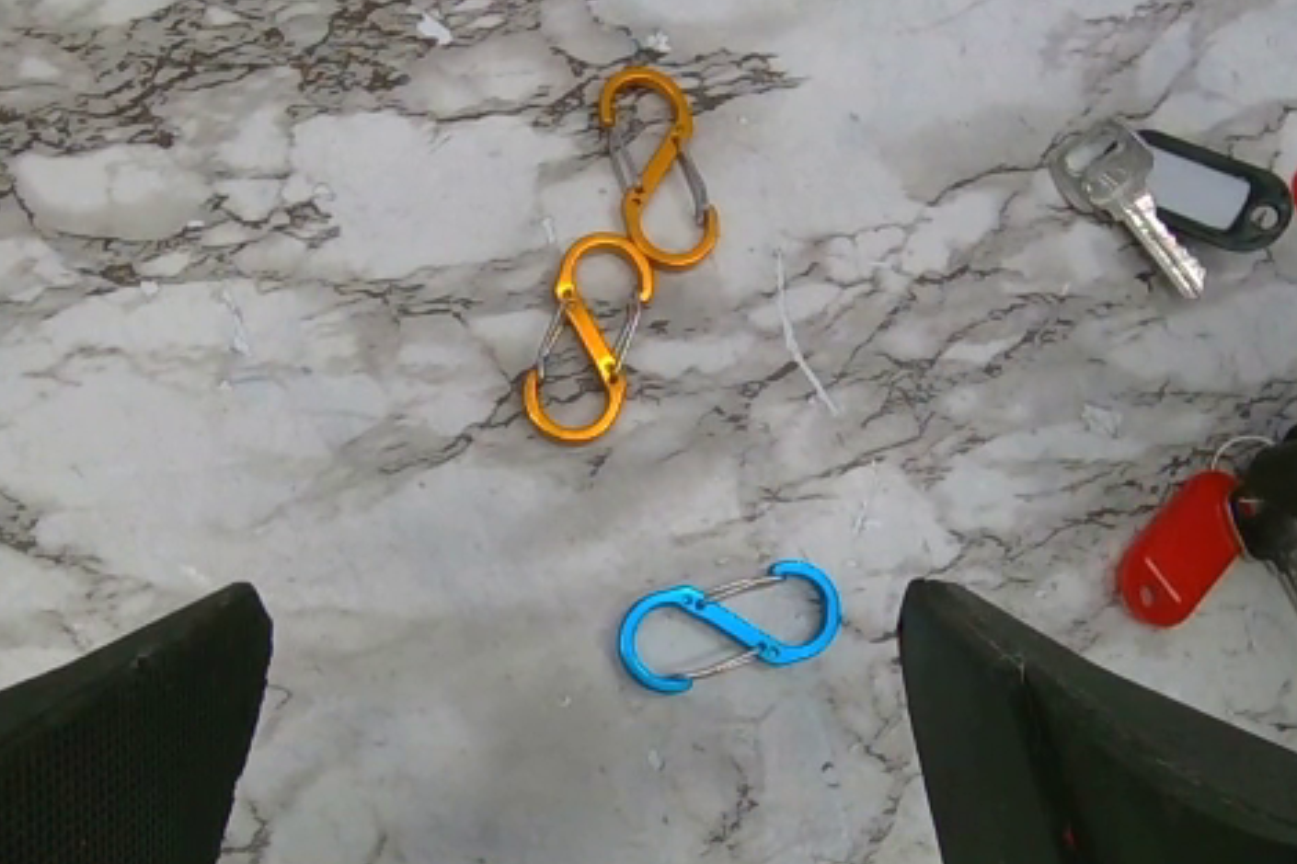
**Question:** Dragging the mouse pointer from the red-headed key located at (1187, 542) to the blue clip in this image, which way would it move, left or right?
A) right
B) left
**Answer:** B)

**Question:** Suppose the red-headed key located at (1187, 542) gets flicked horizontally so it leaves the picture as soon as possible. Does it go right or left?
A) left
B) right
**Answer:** B)

